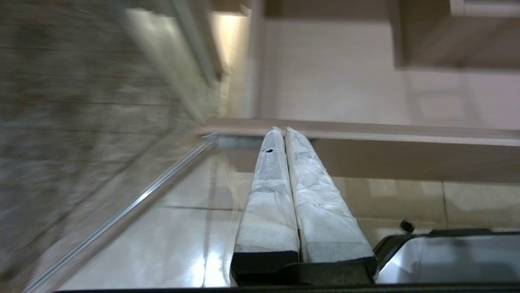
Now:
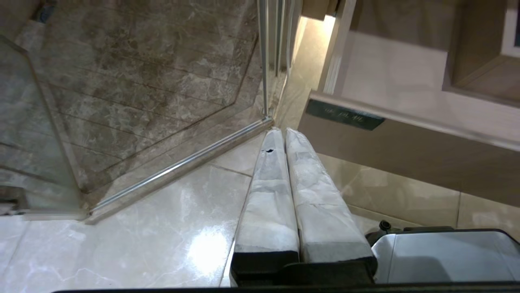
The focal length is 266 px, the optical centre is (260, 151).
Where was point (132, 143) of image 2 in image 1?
[57, 203]
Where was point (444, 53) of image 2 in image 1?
[387, 23]
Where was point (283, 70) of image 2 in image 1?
[219, 78]
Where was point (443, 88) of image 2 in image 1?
[398, 67]
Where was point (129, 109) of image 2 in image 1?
[47, 163]
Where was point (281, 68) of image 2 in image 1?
[216, 77]
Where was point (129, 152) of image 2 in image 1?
[56, 215]
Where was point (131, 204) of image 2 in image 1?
[70, 276]
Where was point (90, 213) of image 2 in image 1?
out of view
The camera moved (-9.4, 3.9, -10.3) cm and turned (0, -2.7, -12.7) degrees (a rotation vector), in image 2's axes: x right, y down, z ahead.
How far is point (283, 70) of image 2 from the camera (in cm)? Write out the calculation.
In image 1: (219, 78)
Lens distortion: small
Without the rotation = (219, 78) rotated by (0, 2.7, 12.7) degrees = (249, 73)
Parallax in x = 249 − 283 = -34 px
Pixels from centre = 249 − 260 = -11 px
Depth = (focal length × move right − pixels from centre × move ahead) ÷ parallax = (266 × (-9.4) − (-11) × (-10.3)) ÷ (-34) = (-2500.4 − 113.3) ÷ (-34) = -2613.7 ÷ (-34) = 76.9 cm
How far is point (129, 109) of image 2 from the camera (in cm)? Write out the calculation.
In image 1: (47, 163)
Lens distortion: small
Without the rotation = (47, 163) rotated by (0, 2.7, 12.7) degrees = (69, 118)
Parallax in x = 69 − 129 = -60 px
Pixels from centre = 69 − 260 = -191 px
Depth = (focal length × move right − pixels from centre × move ahead) ÷ parallax = (266 × (-9.4) − (-191) × (-10.3)) ÷ (-60) = (-2500.4 − 1967.3) ÷ (-60) = -4467.7 ÷ (-60) = 74.5 cm
